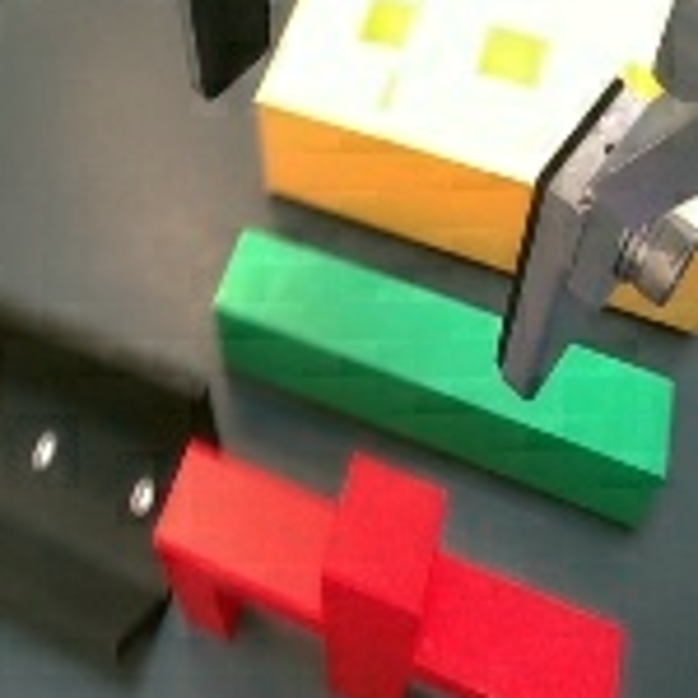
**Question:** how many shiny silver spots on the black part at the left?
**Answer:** There are two.

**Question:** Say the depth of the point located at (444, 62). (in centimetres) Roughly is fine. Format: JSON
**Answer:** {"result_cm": 37}

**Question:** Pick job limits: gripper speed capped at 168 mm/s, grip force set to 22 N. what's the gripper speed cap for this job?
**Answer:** The gripper speed is capped at 168 mm/s.

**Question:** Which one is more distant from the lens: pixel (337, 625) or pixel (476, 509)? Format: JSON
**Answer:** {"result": "pixel (476, 509)"}

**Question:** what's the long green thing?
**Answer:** It's a plain rectangular block.

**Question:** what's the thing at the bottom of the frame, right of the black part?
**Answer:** It's a red blocky piece with a raised section in the middle.

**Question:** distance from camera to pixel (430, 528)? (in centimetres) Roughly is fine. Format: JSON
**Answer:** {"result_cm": 22}

